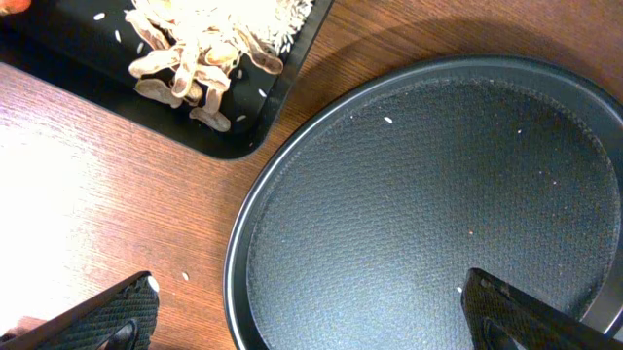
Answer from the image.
Please say distance from gripper finger tip until the round black tray at (243, 253). Use a full sentence.

The distance from the fingertips to the round black tray at (243, 253) is 15.3 cm.

Looking at this frame, how far are the fingertips from the shallow black tray at (243, 141)? Reply in plain English.

Straight-line range from the fingertips to the shallow black tray at (243, 141): 13.7 cm.

